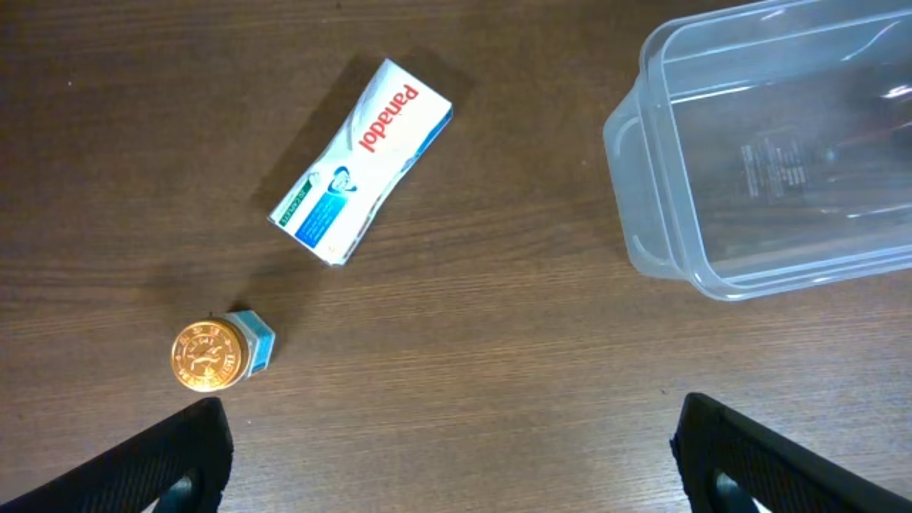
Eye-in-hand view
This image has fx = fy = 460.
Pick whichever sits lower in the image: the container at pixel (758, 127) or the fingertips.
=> the fingertips
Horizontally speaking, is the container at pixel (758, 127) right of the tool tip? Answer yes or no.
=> yes
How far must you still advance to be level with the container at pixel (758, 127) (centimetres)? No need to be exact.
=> approximately 25 centimetres
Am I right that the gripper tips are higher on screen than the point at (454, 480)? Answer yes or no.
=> yes
